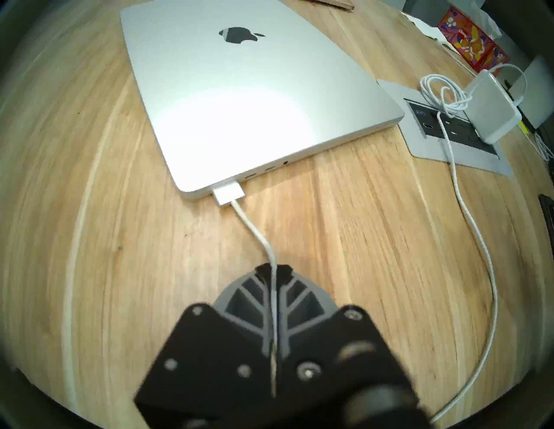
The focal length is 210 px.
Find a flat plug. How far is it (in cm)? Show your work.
Position in the image: (227, 194)
Edges: (214, 198), (241, 188)
Size in pixels = sqrt((241 - 214)**2 + (198 - 188)**2) = 29 px
Actual size ~ 1.8 cm
Depth = focal length * actual size / size in pixels = 210 * 1.8 / 29 = 13.0 cm
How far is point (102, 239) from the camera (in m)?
0.12
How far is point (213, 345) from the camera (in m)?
0.06
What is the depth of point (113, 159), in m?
0.14
